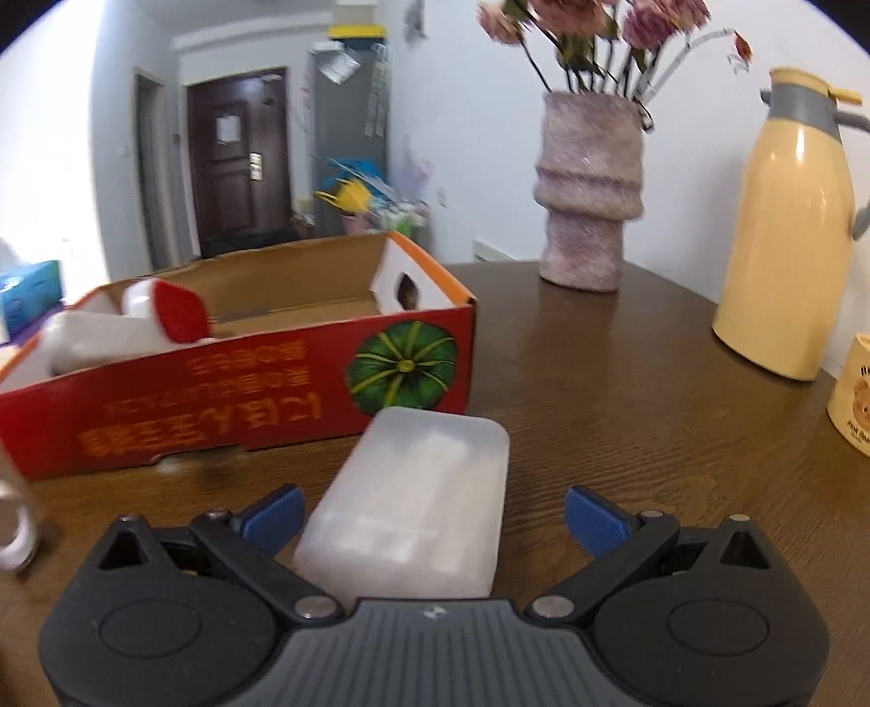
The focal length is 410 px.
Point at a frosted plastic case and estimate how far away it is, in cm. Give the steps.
Pixel: (419, 501)
Opposite edges: (320, 500), (502, 523)
Size in pixels = √((502 - 320)² + (523 - 500)²) = 183 px
True size ≈ 6.4 cm
Depth = focal length · true size / size in pixels = 410 · 6.4 / 183 = 14.3 cm
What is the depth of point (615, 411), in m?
0.25
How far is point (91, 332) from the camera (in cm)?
13.4
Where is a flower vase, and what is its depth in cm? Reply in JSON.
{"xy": [590, 185], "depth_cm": 38.3}
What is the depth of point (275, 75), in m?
3.13
